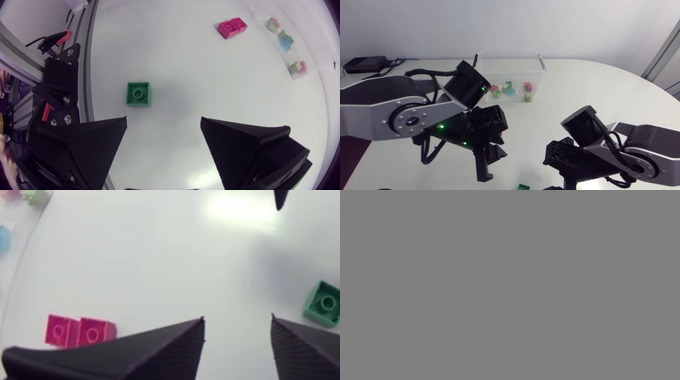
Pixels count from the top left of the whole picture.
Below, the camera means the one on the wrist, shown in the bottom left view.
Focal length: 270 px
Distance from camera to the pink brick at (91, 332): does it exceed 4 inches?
yep

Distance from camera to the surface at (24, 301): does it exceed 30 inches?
nope

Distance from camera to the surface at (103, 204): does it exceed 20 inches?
nope

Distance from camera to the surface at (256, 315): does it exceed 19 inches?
nope

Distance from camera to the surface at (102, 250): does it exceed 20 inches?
nope

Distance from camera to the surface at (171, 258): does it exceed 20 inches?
nope

